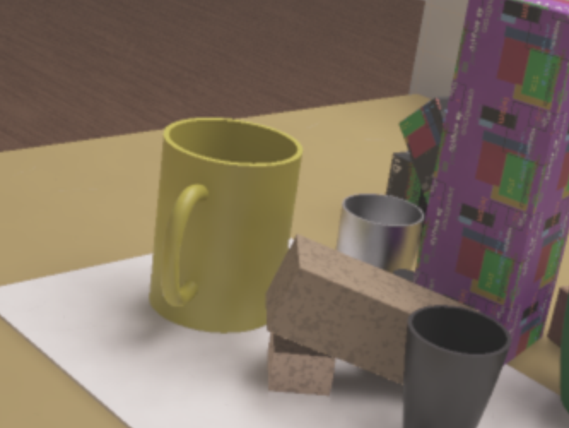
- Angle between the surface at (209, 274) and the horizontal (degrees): 90
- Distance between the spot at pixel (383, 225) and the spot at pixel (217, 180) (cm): 15.4
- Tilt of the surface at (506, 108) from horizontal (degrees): 90
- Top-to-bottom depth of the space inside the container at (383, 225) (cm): 3.8
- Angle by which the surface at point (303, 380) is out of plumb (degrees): 0
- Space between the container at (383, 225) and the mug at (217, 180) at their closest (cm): 6.4
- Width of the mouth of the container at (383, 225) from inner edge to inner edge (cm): 5.6
